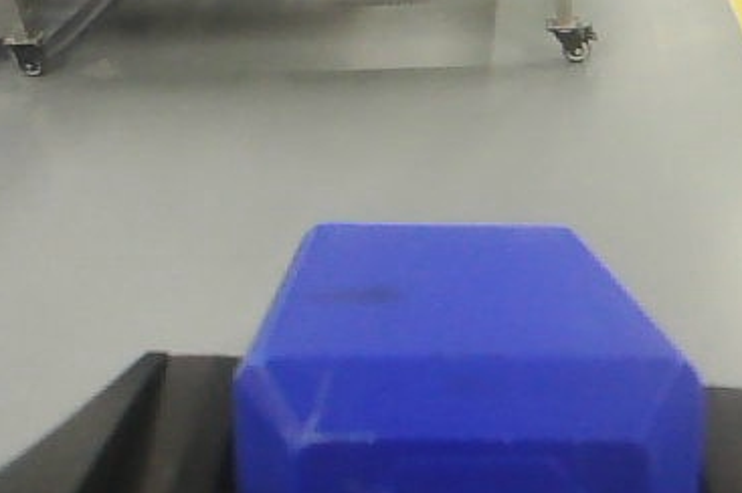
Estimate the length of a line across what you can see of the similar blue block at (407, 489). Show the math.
Physical span ≈ 4.2 cm
Edges: (237, 489), (696, 489)
Span in pixels = 696 − 237 = 459 px
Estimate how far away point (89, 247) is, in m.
1.964
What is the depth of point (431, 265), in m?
0.117
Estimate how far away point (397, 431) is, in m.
0.081
